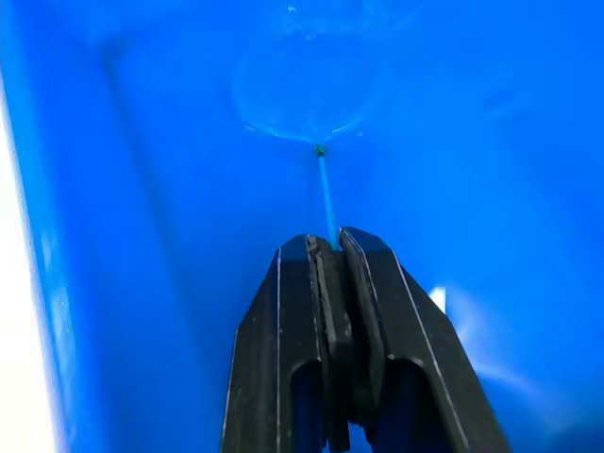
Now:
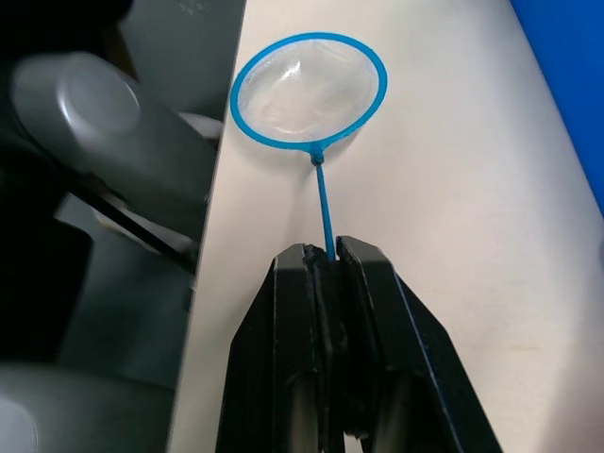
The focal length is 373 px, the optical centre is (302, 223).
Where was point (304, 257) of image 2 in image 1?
on the gripper
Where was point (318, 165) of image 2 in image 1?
moved
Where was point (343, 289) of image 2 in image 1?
on the gripper
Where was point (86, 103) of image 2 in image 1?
out of view
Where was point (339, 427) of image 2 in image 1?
on the gripper
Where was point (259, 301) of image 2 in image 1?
on the gripper
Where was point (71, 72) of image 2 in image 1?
out of view
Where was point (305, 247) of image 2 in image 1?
on the gripper
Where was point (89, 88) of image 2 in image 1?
out of view
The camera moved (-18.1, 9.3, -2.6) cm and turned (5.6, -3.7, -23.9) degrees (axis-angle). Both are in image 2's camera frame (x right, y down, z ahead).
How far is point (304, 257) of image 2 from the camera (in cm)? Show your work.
Match in image 1: it moves with the camera, so can't triangulate
Estimated depth ≈ 7.9 cm
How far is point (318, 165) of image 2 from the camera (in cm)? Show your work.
Match in image 1: it moved, so can't triangulate
Estimated depth ≈ 15.7 cm
